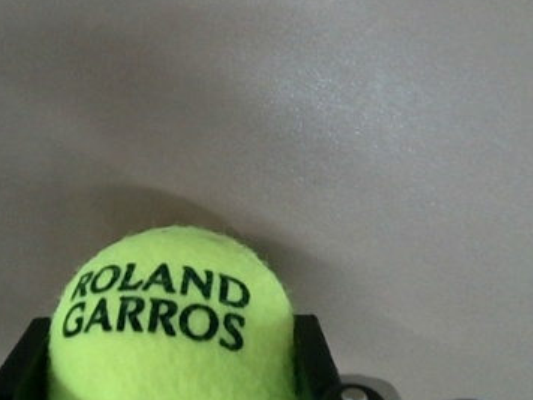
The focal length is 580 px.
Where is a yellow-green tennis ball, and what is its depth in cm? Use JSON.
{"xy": [174, 390], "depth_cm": 11.6}
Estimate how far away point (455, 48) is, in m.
0.157
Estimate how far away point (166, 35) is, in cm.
15.4
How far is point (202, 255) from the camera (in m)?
0.135
